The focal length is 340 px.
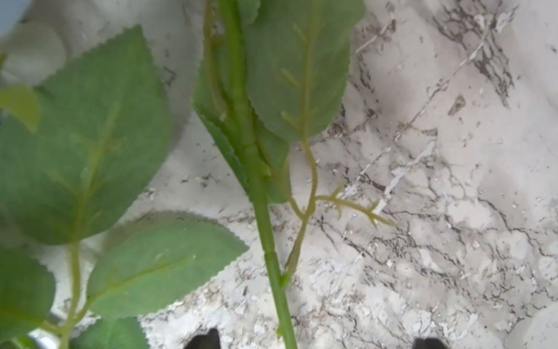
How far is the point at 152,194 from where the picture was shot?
12.5cm

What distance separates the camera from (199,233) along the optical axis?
0.131 m

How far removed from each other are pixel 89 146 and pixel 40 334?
0.071 metres

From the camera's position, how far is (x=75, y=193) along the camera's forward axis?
0.329ft

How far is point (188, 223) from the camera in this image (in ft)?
0.423

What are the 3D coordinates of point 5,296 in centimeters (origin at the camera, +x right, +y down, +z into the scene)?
(-7.2, 3.0, 10.2)

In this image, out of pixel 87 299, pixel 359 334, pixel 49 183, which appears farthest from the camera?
pixel 359 334

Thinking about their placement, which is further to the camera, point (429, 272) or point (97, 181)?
point (429, 272)

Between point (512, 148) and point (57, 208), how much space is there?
197 millimetres

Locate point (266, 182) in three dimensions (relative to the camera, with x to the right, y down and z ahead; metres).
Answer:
(-0.004, 0.003, 0.126)

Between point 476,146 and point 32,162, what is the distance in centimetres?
17.5

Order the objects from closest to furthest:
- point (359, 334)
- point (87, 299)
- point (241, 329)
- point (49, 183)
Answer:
point (49, 183) → point (87, 299) → point (241, 329) → point (359, 334)

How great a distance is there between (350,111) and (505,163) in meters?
0.099

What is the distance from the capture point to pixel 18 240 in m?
0.113

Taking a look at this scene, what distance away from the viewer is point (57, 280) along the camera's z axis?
12.4 centimetres

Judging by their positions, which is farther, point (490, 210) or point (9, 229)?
point (490, 210)

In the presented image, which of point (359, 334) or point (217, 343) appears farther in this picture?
point (359, 334)

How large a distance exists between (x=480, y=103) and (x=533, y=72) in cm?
3.6

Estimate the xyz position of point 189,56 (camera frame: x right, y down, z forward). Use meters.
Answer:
(-0.029, -0.036, 0.115)

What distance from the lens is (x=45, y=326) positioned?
4.91 inches

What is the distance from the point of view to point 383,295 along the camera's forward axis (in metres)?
0.170

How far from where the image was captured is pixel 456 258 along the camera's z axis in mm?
179

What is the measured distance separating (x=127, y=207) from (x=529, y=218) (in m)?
0.208
